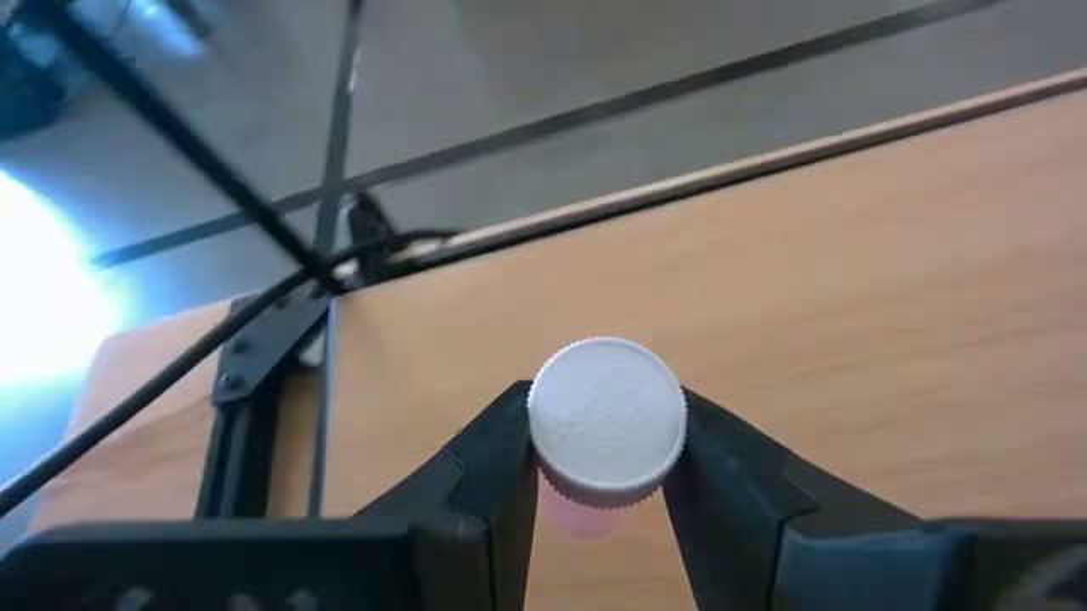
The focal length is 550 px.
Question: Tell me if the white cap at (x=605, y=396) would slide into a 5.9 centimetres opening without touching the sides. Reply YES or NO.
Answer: YES

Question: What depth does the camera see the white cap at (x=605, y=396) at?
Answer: 91 millimetres, roughly.

